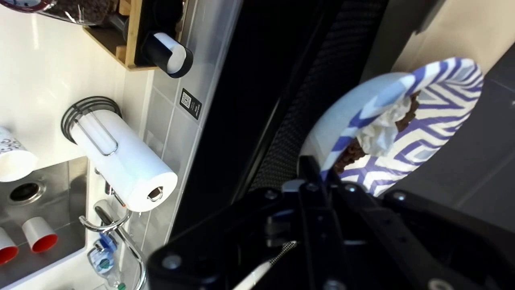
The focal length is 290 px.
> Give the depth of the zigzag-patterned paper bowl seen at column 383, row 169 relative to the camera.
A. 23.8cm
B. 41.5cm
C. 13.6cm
A
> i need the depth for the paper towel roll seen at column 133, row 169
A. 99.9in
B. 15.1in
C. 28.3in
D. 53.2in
C
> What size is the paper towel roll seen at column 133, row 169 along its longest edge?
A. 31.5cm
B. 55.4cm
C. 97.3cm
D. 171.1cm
A
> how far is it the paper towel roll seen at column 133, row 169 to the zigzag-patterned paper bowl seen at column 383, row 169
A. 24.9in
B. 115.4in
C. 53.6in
A
